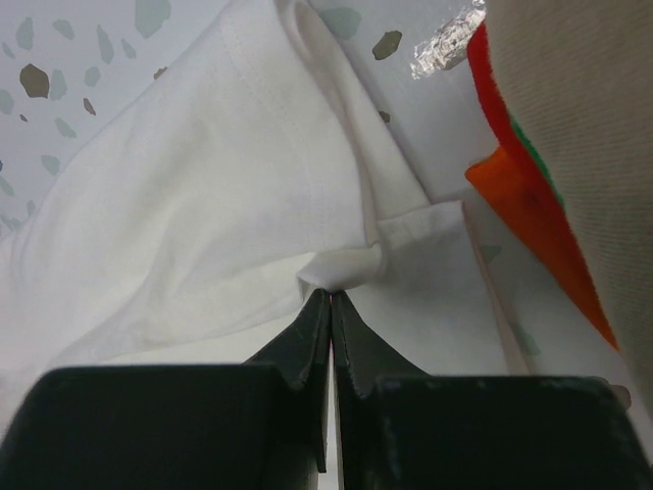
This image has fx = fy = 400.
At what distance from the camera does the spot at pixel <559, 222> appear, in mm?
Its depth is about 106 millimetres.
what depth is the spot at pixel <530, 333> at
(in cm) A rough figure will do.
Roughly 14 centimetres from the viewpoint.
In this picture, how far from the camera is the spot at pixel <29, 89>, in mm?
Approximately 196 millimetres.
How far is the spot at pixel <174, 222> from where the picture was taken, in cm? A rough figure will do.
Somewhere near 18 centimetres.
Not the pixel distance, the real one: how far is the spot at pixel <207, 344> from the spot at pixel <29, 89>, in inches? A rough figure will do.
~6 inches
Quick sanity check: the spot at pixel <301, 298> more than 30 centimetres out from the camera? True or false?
False
